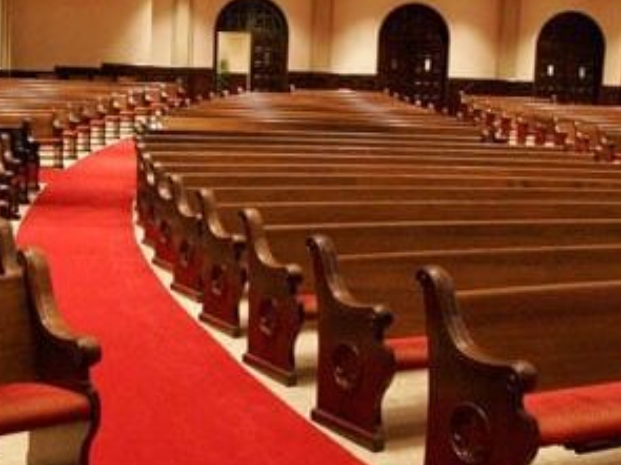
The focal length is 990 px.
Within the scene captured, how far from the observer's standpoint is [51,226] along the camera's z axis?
7068 mm

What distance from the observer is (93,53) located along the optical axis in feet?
72.0

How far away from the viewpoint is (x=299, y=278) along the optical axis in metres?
3.91

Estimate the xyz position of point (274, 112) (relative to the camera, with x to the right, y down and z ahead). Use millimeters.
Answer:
(-420, -1399, 11559)

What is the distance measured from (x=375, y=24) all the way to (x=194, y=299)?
19.0m

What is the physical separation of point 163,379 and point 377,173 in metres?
2.63

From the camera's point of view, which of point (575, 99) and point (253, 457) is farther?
point (575, 99)

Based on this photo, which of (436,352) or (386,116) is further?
(386,116)

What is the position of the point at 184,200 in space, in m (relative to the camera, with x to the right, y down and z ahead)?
(-0.68, -0.17, 5.28)

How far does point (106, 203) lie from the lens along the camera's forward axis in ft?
27.6

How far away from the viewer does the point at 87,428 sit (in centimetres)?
274

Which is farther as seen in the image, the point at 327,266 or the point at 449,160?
the point at 449,160

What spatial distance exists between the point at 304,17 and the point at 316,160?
1700 centimetres

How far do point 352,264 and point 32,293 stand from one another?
1.26m

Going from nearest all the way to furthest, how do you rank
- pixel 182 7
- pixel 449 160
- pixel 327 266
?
pixel 327 266, pixel 449 160, pixel 182 7

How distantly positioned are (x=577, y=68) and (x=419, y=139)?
17.2m

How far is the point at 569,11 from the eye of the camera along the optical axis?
24.3 meters

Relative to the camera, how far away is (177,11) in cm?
2237

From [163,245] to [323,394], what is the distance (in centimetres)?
270

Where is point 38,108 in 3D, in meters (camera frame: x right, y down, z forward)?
(-3.08, -1.41, 11.05)

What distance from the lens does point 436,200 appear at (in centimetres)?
524

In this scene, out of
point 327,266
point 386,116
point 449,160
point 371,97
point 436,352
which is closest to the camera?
point 436,352

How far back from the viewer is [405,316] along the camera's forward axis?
379cm
